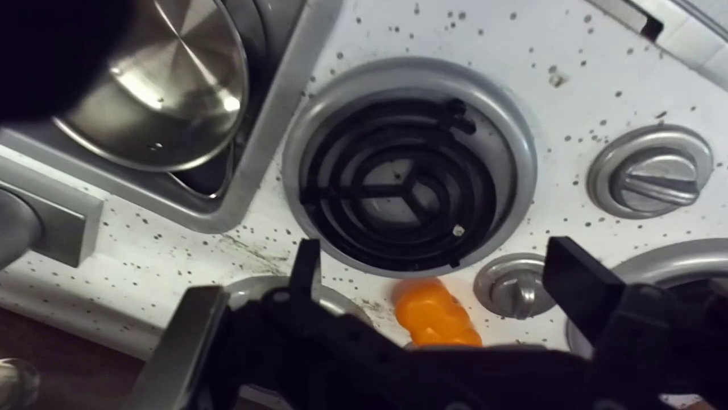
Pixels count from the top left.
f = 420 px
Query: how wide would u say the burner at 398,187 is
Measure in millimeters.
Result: about 101 mm
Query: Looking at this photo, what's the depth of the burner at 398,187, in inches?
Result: about 8.7 in
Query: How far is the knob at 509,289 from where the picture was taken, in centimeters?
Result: about 25.2 cm
